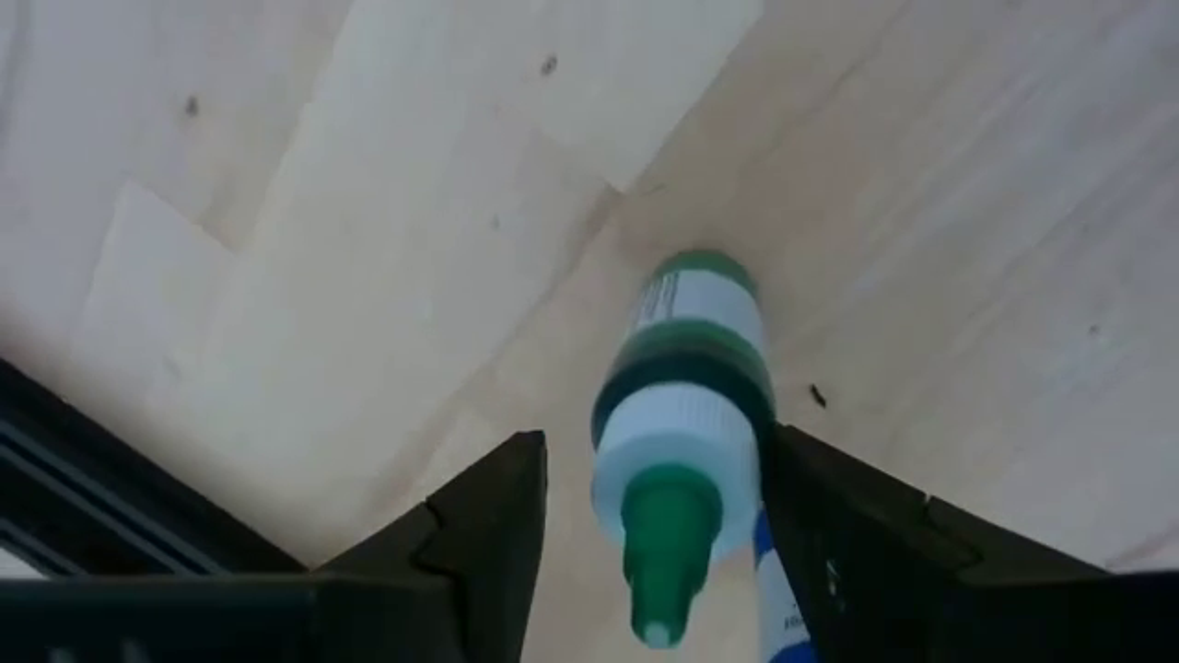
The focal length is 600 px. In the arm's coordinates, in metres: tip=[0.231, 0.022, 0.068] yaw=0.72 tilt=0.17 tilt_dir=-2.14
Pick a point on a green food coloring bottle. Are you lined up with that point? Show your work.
Green food coloring bottle: pixel (678, 428)
Going straight down, the gripper lands at: (649, 441)
Error right in the image: about 0.006 m
Error up in the image: about 0.011 m
Image right, in the arm's axes = (cos(yaw), sin(yaw)) = (cos(0.72), sin(0.72)) = (0.752, 0.659)
Image up, in the arm's axes = (-sin(yaw), cos(yaw)) = (-0.659, 0.752)
Move = error right * image right + error up * image up = 0.006 * (0.752, 0.659) + 0.011 * (-0.659, 0.752) = (-0.003, 0.012) m
Goal = tip + move = (0.231, 0.022) + (-0.003, 0.012) = (0.228, 0.034) m
Distance to move = sqrt((-0.003)^2 + 0.012^2) = 0.012 m
Lined up (within 0.02 m)? 0.012 < 0.02, so yes
